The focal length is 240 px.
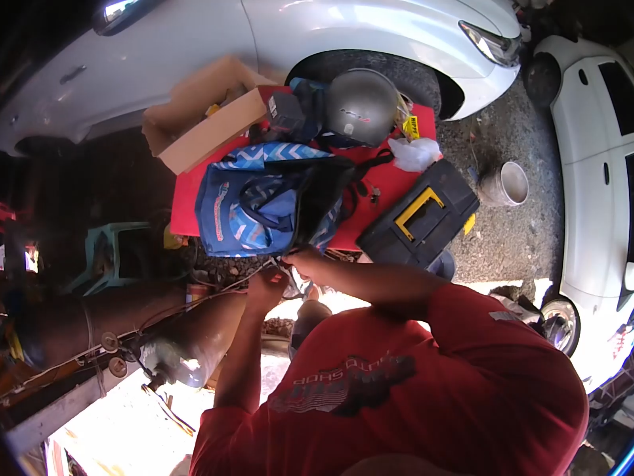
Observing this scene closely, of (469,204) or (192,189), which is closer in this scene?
(469,204)

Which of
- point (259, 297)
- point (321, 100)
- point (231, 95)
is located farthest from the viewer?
point (231, 95)

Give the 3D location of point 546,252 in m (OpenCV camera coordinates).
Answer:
(2.113, 0.123, 1.496)

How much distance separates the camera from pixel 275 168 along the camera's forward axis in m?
0.68

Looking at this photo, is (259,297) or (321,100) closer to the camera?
(259,297)

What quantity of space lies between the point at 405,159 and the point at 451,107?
64.8 centimetres

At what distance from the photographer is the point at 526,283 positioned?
1.49m

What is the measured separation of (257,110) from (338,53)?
544 millimetres

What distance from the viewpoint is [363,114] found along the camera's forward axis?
1.980 ft

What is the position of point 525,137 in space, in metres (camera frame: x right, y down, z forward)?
(2.003, -0.994, 1.547)

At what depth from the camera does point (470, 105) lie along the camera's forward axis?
871mm

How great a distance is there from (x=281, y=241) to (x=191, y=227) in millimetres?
388

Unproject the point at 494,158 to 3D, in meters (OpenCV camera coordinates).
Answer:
(1.474, -0.676, 1.561)

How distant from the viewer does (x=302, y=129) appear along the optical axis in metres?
0.63

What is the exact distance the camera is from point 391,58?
0.77 m

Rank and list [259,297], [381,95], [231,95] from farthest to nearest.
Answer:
[231,95], [381,95], [259,297]

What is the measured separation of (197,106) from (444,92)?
45.00 inches

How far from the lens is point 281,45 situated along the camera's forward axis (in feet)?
2.21

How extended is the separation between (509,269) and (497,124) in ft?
4.24

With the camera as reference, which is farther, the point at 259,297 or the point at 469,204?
the point at 469,204

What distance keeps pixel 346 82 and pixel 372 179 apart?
34.3cm

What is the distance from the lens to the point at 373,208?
79.9 centimetres

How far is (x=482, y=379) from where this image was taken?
157mm
